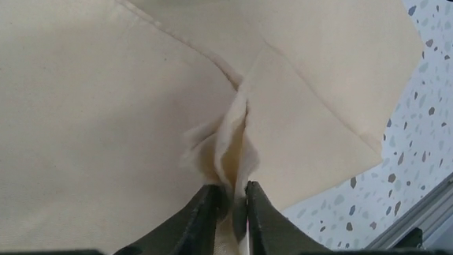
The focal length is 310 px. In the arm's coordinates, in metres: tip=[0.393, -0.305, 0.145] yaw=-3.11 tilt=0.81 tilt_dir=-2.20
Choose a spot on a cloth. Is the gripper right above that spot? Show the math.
Cloth: at (113, 64)
Where the gripper would land: (153, 132)
Offset right in the image ≈ -0.027 m
Offset up in the image ≈ 0.055 m
Image right, in the arm's axes = (cos(yaw), sin(yaw)) = (cos(-3.11), sin(-3.11)) = (-1.000, -0.032)
Image up, in the arm's axes = (-sin(yaw), cos(yaw)) = (0.032, -1.000)
Move = offset right · image right + offset up · image up = -0.027 · (-1.000, -0.032) + 0.055 · (0.032, -1.000) = (0.029, -0.054) m
New position = tip + move = (0.393, -0.305) + (0.029, -0.054) = (0.422, -0.359) m
Length of the move = √(0.029² + (-0.054)²) = 0.061 m
Lined up (within 0.02 m)? 0.061 ≥ 0.02, so no
